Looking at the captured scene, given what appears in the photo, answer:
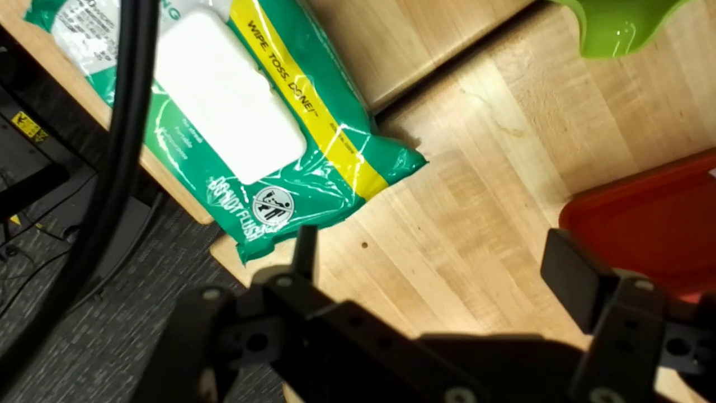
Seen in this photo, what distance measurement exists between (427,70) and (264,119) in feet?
0.405

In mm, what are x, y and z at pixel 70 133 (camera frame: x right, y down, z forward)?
(-951, -226, 1358)

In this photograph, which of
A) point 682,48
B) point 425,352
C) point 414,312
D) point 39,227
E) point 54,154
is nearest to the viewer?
point 425,352

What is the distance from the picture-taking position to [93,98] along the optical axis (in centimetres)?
31.4

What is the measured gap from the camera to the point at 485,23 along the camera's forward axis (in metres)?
0.285

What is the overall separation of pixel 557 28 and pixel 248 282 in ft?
1.083

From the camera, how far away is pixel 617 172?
1.090ft

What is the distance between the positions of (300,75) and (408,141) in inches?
4.22

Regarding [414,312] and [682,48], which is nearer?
[682,48]

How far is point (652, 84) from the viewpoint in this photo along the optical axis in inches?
11.84

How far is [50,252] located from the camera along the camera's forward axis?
158.6 cm

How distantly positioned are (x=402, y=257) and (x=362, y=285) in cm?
4.9

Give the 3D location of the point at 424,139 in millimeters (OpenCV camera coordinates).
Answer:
(52, -49, 323)

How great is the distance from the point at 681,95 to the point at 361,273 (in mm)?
288

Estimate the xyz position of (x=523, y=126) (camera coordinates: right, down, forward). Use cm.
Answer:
(12.7, -5.8, 31.7)

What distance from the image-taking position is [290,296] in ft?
0.353

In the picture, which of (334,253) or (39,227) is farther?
(39,227)

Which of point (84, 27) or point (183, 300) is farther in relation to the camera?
point (84, 27)

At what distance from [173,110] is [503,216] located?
0.888 ft

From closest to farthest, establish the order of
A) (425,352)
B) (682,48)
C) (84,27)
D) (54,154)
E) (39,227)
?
(425,352)
(84,27)
(682,48)
(54,154)
(39,227)

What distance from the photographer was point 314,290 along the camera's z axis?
112 mm

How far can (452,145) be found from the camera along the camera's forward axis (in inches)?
12.76

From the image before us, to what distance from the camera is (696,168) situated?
0.318 m
